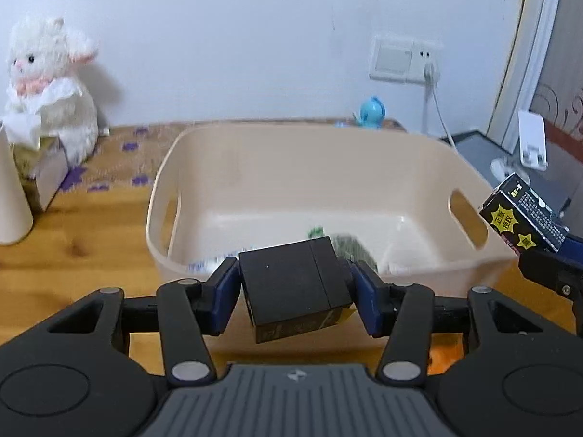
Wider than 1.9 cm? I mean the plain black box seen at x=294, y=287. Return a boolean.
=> True
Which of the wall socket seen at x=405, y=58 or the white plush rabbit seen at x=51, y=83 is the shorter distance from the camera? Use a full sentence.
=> From the camera's viewpoint, the closer of the wall socket seen at x=405, y=58 and the white plush rabbit seen at x=51, y=83 is the white plush rabbit.
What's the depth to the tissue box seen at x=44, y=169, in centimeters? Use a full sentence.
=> From where the picture was taken, the tissue box seen at x=44, y=169 is about 38.4 cm away.
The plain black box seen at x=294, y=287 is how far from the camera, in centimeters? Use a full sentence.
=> The plain black box seen at x=294, y=287 sits 13.5 cm from the camera.
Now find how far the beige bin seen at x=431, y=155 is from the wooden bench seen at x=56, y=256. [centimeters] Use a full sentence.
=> The distance from the wooden bench seen at x=56, y=256 to the beige bin seen at x=431, y=155 is 44.7 cm.
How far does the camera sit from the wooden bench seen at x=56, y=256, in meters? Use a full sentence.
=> Relative to the camera, the wooden bench seen at x=56, y=256 sits at a depth of 0.329 m.
